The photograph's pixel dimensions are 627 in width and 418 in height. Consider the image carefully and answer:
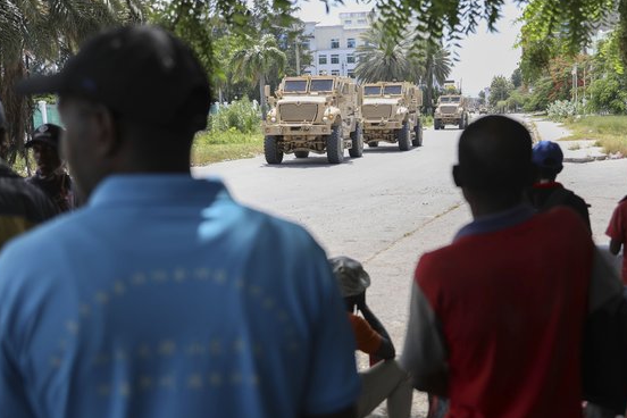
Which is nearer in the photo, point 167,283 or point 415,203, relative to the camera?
point 167,283

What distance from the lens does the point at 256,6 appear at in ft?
10.5

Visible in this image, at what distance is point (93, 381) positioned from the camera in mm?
1129

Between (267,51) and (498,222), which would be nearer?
(498,222)

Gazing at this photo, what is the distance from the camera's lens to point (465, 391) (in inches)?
73.2

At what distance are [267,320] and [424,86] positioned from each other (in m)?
73.0

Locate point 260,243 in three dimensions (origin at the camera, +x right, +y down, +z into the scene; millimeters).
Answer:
(-75, 49, 1210)

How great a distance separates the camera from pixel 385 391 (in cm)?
325

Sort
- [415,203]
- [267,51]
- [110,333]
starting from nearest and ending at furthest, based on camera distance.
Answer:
[110,333] → [415,203] → [267,51]

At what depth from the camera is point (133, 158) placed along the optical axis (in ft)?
4.01

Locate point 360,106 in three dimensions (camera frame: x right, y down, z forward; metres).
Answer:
(1.36, -2.96, 24.40)

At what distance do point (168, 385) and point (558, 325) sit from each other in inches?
38.2

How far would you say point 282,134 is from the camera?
20.4 meters

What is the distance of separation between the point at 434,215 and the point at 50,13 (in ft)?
27.9

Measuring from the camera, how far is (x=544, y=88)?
55727 mm

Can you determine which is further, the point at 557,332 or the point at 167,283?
the point at 557,332

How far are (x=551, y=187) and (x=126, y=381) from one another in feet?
10.3

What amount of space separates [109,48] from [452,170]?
1076mm

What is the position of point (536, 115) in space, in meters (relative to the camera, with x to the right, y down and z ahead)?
(19.84, -8.33, 74.88)

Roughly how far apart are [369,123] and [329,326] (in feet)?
80.9

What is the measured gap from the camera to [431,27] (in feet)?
10.4

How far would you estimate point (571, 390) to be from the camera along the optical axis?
6.06 ft

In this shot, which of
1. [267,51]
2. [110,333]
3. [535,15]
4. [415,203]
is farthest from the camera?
[267,51]
